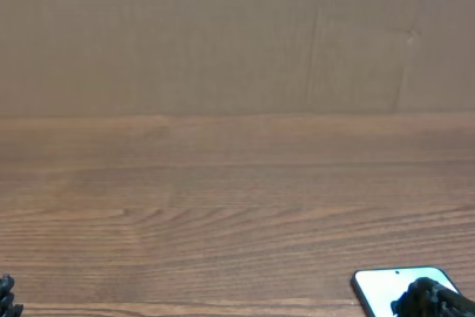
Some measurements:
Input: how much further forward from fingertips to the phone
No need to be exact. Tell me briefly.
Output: I'd say 16 cm.
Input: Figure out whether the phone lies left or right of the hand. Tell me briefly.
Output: Going by the photo, right.
